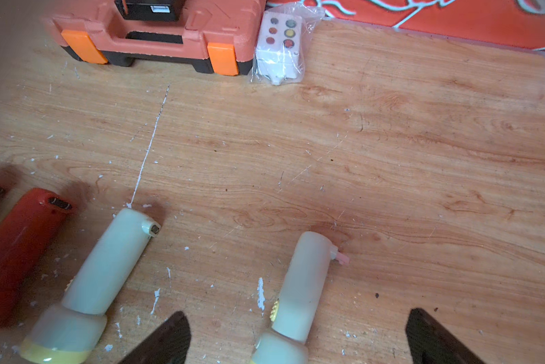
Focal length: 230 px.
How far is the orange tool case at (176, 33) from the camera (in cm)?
29.9
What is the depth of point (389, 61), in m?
0.367
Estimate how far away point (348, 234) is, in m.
0.259
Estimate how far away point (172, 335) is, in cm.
8.5
